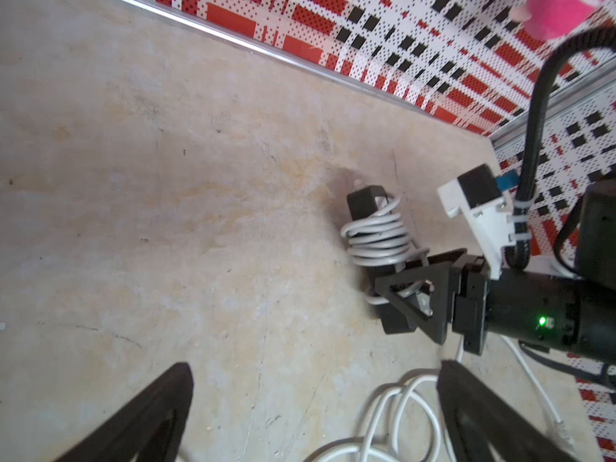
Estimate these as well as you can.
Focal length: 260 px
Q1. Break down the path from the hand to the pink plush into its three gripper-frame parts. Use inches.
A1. 11 in right, 6 in up, 12 in forward.

